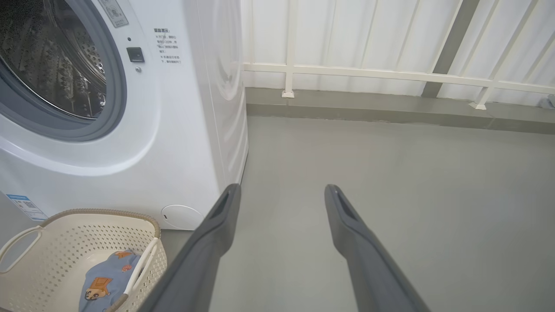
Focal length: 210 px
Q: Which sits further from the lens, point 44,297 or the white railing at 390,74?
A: white railing at 390,74
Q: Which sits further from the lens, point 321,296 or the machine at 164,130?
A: point 321,296
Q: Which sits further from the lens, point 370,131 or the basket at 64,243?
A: point 370,131
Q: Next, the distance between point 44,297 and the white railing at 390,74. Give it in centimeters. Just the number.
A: 153.8
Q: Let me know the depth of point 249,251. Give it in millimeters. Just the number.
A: 568
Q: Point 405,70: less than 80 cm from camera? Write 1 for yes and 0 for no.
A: 0
